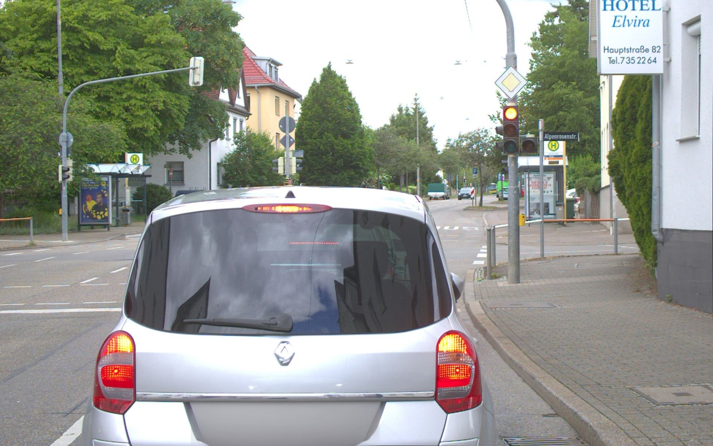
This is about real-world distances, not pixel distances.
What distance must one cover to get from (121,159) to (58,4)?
26.7ft

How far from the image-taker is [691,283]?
51.5 feet

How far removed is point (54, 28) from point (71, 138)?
14.1m

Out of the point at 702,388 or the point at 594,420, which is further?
the point at 702,388

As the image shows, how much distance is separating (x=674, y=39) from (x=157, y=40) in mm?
49837

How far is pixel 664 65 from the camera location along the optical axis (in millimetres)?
15995

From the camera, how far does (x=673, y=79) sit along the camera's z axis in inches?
644

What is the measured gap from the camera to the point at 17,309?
59.4 feet

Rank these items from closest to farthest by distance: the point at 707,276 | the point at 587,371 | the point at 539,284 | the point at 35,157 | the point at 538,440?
the point at 538,440 → the point at 587,371 → the point at 707,276 → the point at 539,284 → the point at 35,157

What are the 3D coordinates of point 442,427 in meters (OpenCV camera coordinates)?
(0.33, 0.78, 4.80)

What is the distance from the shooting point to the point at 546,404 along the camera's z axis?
31.1 ft

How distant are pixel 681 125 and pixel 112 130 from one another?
124 feet

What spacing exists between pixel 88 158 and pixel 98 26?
1384cm

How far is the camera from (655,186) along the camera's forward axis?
17.0 metres

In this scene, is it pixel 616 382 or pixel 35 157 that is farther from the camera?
pixel 35 157

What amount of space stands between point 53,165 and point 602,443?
4288cm

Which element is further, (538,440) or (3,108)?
(3,108)

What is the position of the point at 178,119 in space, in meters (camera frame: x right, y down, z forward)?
(-9.26, -5.14, 66.91)

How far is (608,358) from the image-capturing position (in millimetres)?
11345

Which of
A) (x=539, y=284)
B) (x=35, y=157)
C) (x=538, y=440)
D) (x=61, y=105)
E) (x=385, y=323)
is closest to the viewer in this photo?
(x=385, y=323)

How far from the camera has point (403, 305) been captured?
491 centimetres

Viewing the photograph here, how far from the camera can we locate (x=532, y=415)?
902cm

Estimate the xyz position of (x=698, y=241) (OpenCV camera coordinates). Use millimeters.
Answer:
(4102, 273, 15168)
